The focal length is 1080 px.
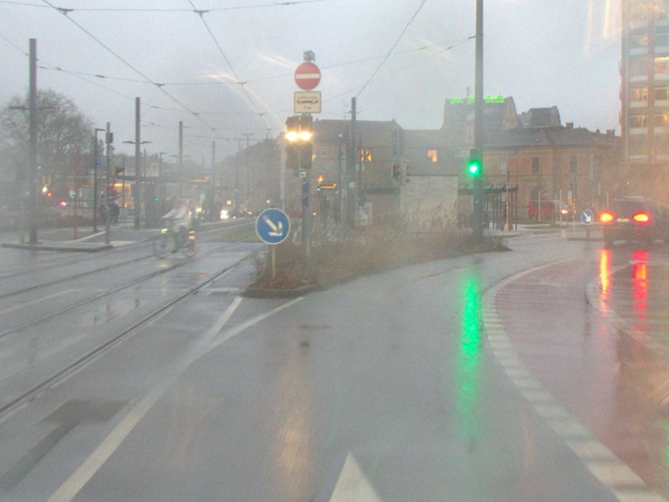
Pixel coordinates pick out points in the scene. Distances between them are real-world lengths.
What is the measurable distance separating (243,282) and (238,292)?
7.5 inches

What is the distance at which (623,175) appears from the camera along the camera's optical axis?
4480 cm

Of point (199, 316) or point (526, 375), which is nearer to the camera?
point (526, 375)

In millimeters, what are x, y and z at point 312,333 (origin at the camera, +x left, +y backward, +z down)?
(375, -18820, 1362)

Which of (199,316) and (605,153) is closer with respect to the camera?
(199,316)

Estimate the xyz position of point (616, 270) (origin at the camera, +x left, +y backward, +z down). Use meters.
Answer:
(-10.77, -40.89, 0.71)

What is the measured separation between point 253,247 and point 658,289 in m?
29.6

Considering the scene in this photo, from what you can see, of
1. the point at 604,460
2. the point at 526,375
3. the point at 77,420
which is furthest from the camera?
the point at 526,375

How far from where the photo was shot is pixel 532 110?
4543 cm

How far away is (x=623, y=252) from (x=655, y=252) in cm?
133

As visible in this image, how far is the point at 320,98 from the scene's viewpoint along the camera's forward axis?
75.5ft

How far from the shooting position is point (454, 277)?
2331cm

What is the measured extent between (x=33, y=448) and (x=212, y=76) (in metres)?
16.4

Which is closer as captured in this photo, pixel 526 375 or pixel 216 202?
pixel 526 375

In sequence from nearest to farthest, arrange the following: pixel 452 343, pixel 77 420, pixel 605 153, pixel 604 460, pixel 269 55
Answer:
pixel 604 460, pixel 77 420, pixel 452 343, pixel 269 55, pixel 605 153

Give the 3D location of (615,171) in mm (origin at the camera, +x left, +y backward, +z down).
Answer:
(-11829, -44928, -3175)

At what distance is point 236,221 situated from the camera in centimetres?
1887

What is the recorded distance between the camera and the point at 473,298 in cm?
1878

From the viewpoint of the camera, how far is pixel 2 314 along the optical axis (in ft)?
52.7

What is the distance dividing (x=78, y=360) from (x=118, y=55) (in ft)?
26.5

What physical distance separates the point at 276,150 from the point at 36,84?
1986 cm

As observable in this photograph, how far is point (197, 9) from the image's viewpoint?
74.2 ft

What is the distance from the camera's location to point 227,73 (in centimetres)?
2288
